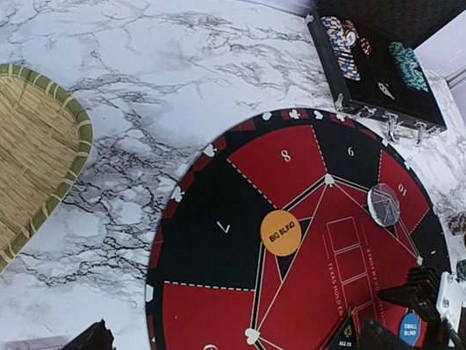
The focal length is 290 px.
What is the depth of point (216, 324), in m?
0.251
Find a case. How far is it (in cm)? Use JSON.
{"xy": [403, 8], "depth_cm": 42.2}
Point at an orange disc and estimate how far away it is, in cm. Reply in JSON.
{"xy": [281, 230], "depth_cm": 30.2}
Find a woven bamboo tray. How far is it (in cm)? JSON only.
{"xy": [20, 133], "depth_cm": 23.0}
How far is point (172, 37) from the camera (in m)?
0.340
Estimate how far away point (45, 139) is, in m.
0.235
